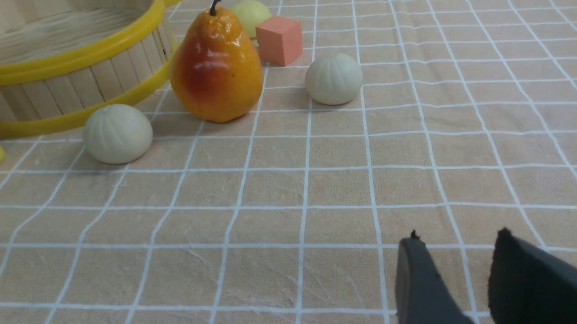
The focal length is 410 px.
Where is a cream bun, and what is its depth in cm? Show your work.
Pixel: (334, 78)
Opposite edges: (305, 87), (362, 73)
Size in the image = sqrt((362 - 305)**2 + (87 - 73)**2) = 59 px
True size ~ 5.0 cm
Distance from the camera = focal length * true size / size in the image = 410 * 5.0 / 59 = 34.7 cm
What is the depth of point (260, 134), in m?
0.343
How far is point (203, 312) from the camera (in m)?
0.233
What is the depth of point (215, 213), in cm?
28.5
